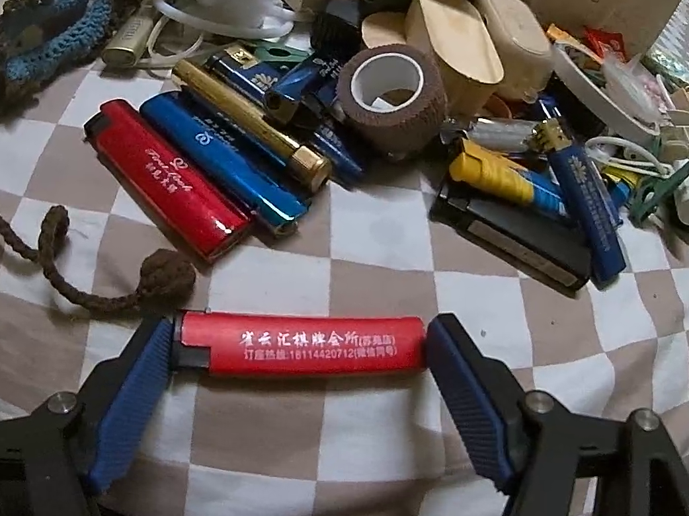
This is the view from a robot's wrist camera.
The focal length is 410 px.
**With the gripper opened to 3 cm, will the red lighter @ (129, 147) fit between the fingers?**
Yes

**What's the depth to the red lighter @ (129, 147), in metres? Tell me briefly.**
Relative to the camera, the red lighter @ (129, 147) sits at a depth of 0.139 m.

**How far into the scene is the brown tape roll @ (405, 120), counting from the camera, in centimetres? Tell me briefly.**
Seen from the camera, the brown tape roll @ (405, 120) lies at a depth of 14.2 cm.

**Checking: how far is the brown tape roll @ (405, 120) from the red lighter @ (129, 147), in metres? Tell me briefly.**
The straight-line distance between the brown tape roll @ (405, 120) and the red lighter @ (129, 147) is 0.102 m.

